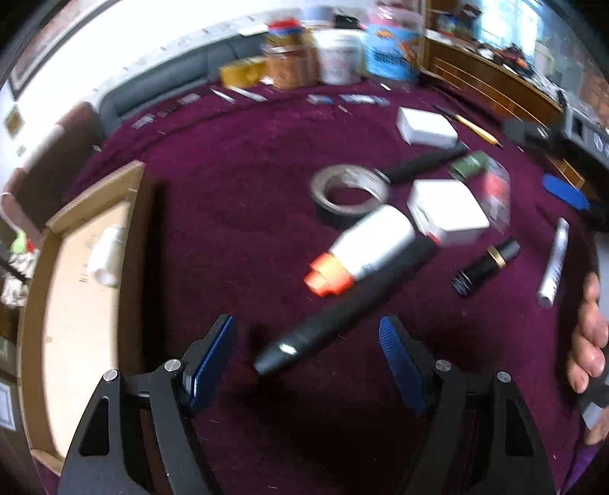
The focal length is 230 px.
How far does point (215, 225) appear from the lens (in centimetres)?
18.0

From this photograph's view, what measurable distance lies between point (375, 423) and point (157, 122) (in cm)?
55.7

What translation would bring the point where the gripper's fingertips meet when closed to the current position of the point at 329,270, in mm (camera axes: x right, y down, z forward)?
(14, -27, 2)

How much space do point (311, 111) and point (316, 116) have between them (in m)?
0.019

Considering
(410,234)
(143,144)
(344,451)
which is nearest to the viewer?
(344,451)

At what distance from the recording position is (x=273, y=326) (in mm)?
135

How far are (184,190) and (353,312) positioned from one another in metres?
0.200

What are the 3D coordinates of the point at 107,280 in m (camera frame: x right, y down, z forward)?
(-0.180, 0.021, 0.155)

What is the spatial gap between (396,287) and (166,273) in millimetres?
167

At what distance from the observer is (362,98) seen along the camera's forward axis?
0.919 feet

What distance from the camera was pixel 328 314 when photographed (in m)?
0.122

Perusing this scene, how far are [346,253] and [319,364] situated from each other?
6.5 centimetres

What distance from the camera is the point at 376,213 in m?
0.141

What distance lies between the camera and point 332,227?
169mm

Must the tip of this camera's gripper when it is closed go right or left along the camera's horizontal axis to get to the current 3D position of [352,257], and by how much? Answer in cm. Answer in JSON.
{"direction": "right", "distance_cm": 2.7}

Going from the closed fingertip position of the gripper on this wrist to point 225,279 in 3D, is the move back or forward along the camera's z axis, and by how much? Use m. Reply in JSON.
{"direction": "forward", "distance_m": 0.023}

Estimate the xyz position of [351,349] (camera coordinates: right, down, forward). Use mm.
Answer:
(26, 52, 124)

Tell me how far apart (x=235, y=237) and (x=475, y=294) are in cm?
18.2

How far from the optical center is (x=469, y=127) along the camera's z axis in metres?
0.249

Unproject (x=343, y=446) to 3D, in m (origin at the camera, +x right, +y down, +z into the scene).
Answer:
(0.021, 0.102, 0.094)

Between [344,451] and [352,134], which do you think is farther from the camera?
[352,134]

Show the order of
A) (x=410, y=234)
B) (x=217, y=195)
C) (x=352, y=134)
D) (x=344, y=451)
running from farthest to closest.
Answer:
1. (x=352, y=134)
2. (x=217, y=195)
3. (x=410, y=234)
4. (x=344, y=451)

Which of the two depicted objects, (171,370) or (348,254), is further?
(348,254)

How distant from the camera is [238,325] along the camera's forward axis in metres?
0.136

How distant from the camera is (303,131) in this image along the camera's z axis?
0.245 m

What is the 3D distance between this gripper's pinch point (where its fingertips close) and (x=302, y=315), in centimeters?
0.6
